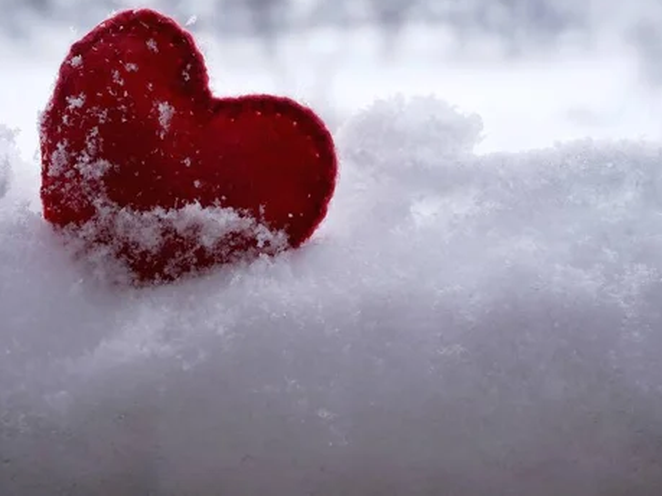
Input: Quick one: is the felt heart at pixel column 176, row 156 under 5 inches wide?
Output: yes
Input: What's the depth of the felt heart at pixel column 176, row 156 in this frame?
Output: 11.3 inches
